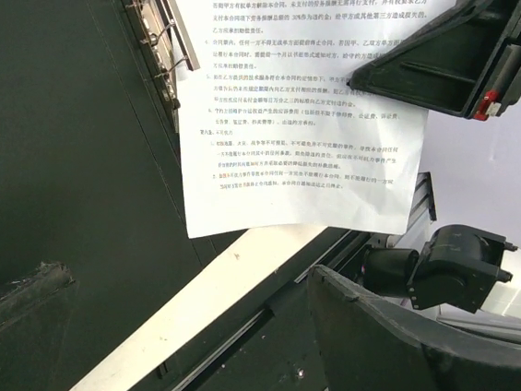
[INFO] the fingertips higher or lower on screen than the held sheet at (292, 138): Lower.
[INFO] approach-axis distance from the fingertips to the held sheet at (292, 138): 184 mm.
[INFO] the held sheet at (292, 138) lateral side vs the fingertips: Right.
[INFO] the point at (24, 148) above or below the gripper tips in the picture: Above.
